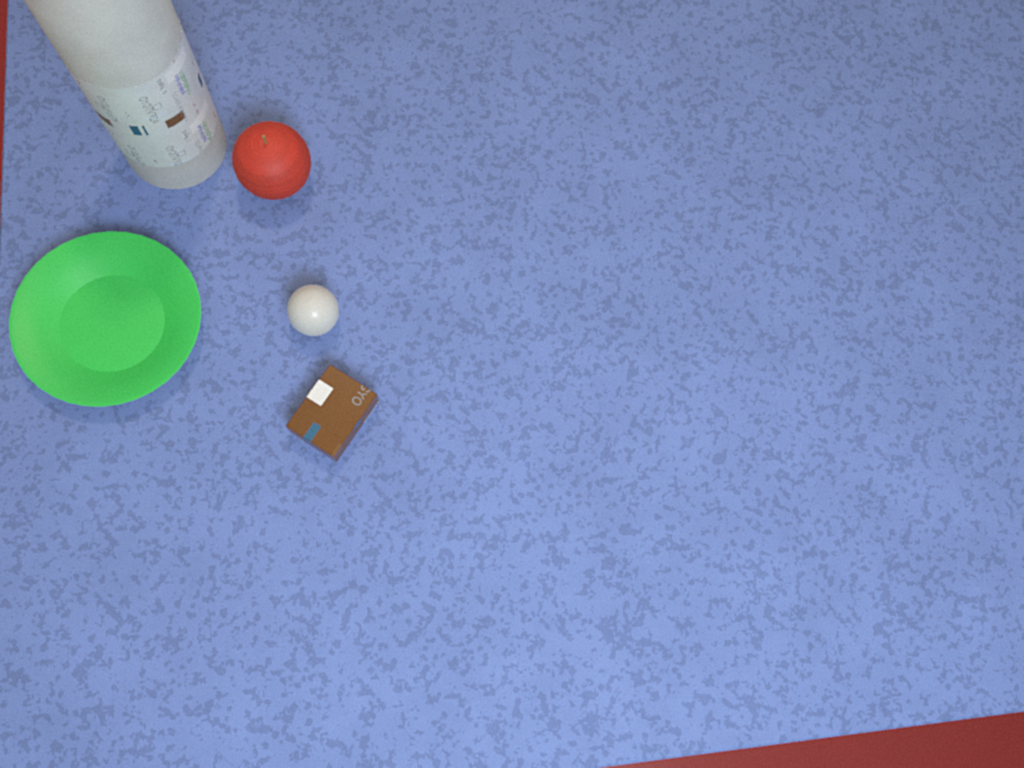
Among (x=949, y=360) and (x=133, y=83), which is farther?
(x=949, y=360)

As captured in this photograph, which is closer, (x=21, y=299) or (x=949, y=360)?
(x=21, y=299)

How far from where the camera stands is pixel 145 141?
2.410ft

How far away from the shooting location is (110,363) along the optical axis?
0.764m

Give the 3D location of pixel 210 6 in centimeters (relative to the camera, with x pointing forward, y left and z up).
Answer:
(86.4, 28.3, 35.4)

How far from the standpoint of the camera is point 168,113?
0.711 meters

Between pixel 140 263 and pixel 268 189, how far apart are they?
0.126m

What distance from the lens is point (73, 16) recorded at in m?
0.588

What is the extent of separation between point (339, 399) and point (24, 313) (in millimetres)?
270

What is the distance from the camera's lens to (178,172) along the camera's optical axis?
0.788 meters

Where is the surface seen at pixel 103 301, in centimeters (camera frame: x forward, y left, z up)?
(77.7, 34.5, 7.0)

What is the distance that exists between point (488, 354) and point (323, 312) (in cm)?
14.4

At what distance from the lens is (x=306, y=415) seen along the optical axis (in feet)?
2.440

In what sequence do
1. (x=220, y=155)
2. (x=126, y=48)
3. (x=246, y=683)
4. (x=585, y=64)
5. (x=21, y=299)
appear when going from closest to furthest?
(x=126, y=48) < (x=246, y=683) < (x=21, y=299) < (x=220, y=155) < (x=585, y=64)

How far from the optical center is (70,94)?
0.829 m

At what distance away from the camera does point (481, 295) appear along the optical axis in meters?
0.811

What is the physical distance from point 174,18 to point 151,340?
25.8cm
